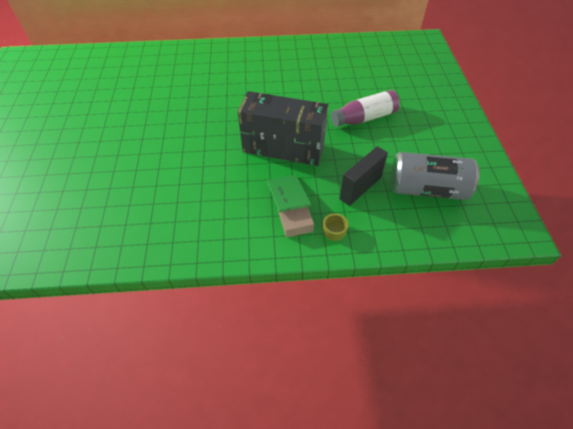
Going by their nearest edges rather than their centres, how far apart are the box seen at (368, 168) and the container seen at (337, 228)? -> around 35 millimetres
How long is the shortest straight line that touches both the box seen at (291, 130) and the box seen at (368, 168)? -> around 73 millimetres
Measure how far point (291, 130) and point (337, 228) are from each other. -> around 175 millimetres
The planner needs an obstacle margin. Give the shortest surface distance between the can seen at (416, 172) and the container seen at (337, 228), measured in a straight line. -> around 97 millimetres
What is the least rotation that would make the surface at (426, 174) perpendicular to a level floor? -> around 50 deg
